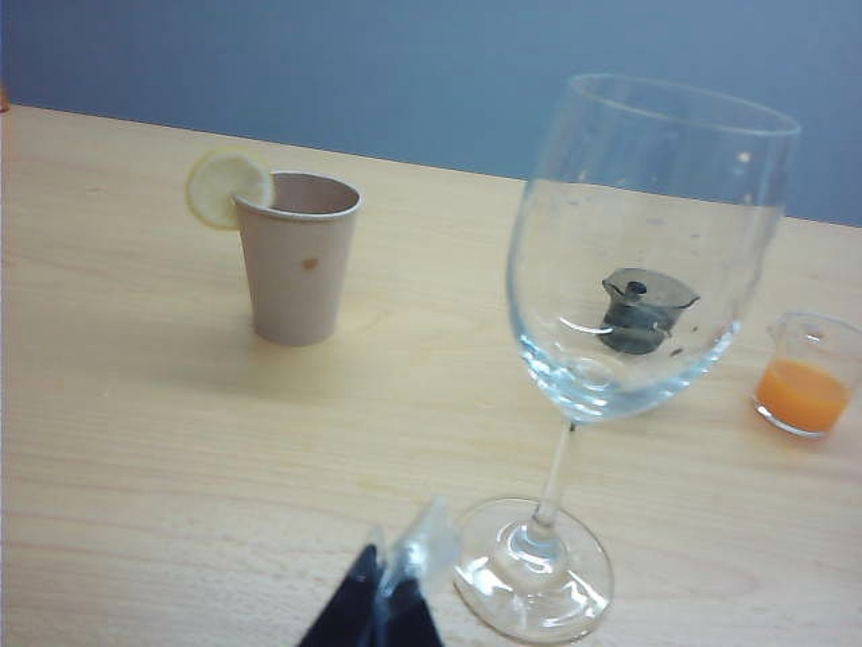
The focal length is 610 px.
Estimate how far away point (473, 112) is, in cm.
72.5
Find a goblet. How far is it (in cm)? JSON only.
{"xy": [647, 270], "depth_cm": 16.8}
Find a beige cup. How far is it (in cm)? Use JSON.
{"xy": [299, 258], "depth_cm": 35.2}
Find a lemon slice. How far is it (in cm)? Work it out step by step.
Position in the image: (222, 186)
Opposite edges: (190, 212), (261, 162)
Size in pixels = sqrt((261 - 190)**2 + (212 - 162)**2) = 87 px
Actual size ~ 4.8 cm
Depth = focal length * actual size / size in pixels = 610 * 4.8 / 87 = 33.7 cm
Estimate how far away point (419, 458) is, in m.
0.319
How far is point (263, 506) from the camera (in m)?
0.280
